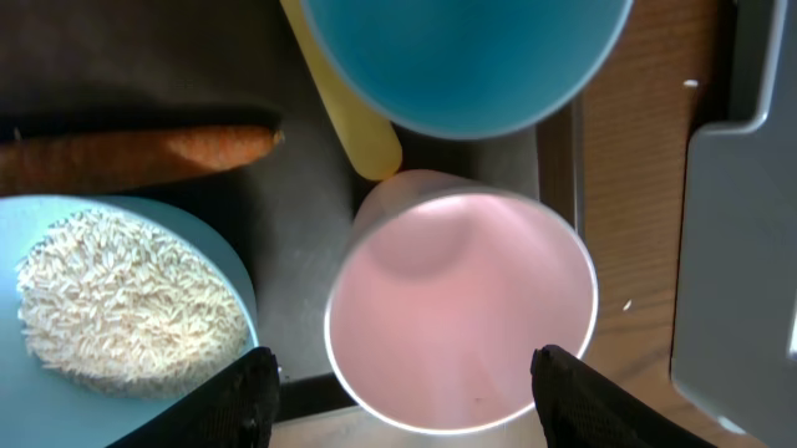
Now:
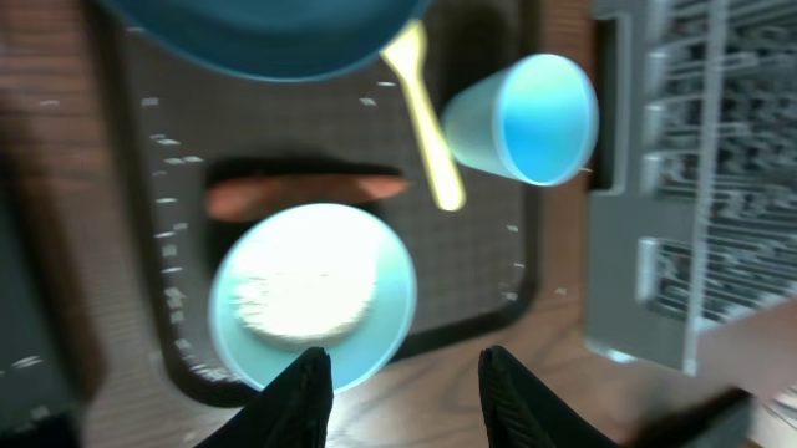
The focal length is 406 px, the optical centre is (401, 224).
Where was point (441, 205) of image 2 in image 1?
[367, 170]
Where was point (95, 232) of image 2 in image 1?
out of view
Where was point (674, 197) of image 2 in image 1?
out of view
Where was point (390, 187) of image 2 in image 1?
[239, 149]
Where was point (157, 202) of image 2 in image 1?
out of view
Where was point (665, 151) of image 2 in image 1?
out of view
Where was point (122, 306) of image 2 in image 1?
out of view
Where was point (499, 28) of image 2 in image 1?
out of view
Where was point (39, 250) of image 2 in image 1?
out of view
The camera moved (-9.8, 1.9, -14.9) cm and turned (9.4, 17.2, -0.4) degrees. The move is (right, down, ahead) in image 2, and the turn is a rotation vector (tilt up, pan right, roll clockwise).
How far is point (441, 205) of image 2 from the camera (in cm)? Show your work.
In image 1: (367, 170)
Lens distortion: small
With the camera's turn undone = (367, 170) rotated by (-9.4, -17.2, 0.4) degrees = (238, 235)
Shift in x = 238 − 441 = -203 px
Pixels from centre = 238 − 401 = -163 px
Depth = (focal length × move right − pixels from centre × move ahead) / shift = (406 × (-9.8) − (-163) × (-14.9)) / (-203) = (-3978.8 − 2428.7) / (-203) = -6407.5 / (-203) = 31.6 cm
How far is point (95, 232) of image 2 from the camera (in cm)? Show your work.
In image 1: out of view, so can't triangulate
Depth by eye ≈ 22.9 cm
